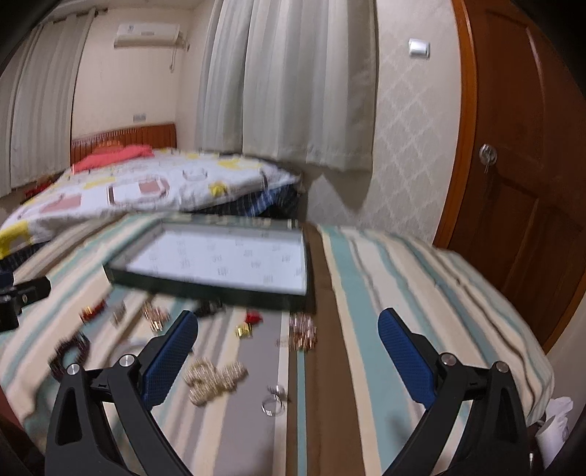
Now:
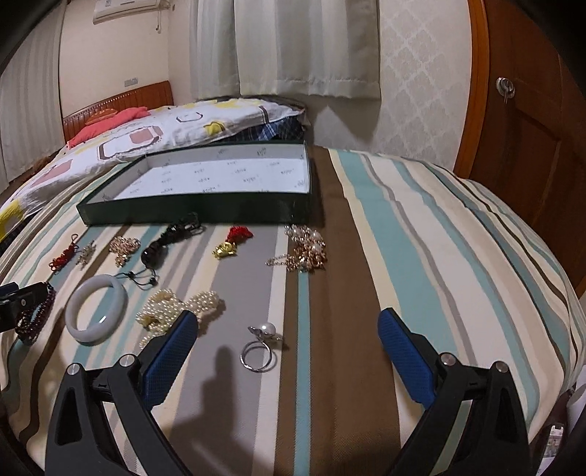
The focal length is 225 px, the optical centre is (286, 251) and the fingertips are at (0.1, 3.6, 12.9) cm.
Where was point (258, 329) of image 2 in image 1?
[273, 388]
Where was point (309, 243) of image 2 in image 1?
[305, 330]
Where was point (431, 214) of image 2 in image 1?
[402, 297]
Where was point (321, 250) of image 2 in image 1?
[313, 336]
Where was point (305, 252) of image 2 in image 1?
[302, 337]
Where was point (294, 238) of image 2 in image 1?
[294, 326]
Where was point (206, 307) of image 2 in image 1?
[234, 374]
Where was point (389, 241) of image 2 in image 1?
[363, 327]
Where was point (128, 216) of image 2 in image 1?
[152, 285]
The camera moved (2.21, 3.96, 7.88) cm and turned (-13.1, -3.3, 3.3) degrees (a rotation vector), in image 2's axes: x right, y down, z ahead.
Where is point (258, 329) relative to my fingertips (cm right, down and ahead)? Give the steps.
In image 1: (273, 388)
Lens distortion: significant, but it mostly cancels in the depth
Corrected for the turn = (273, 388) rotated by (13.1, 3.3, -3.3) degrees = (292, 325)
Disparity in x = 292 − 258 = 34 px
Pixels from centre = 292 − 286 = 6 px
Depth = (focal length × move right − pixels from centre × move ahead) / disparity = (225 × 2.21 − 6 × 7.88) / 34 = (497.25 − 47.28) / 34 = 449.97 / 34 = 13.2 cm
Right of the camera ≈ -1.7 cm
Down from the camera ≈ 4.8 cm
Offset = (right, down, depth) − fingertips = (-1.7, 4.8, 13.2) − (0.1, 3.6, 12.9) = (-1.8, 1.2, 0.3) cm
Between the fingers? maybe
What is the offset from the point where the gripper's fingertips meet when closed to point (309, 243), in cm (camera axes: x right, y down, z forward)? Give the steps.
In image 1: (305, 330)
Lens distortion: too large to triangulate
Estimated depth ≈ 18.4 cm
Right of the camera = (x − centre x) × depth / focal length = (309 − 286) × 18.4 / 225 = 1.9 cm
Down from the camera = (y − centre y) × depth / focal length = (243 − 251) × 18.4 / 225 = -0.7 cm
Offset = (right, down, depth) − fingertips = (1.9, -0.7, 18.4) − (0.1, 3.6, 12.9) = (1.8, -4.3, 5.5) cm
Between the fingers? no
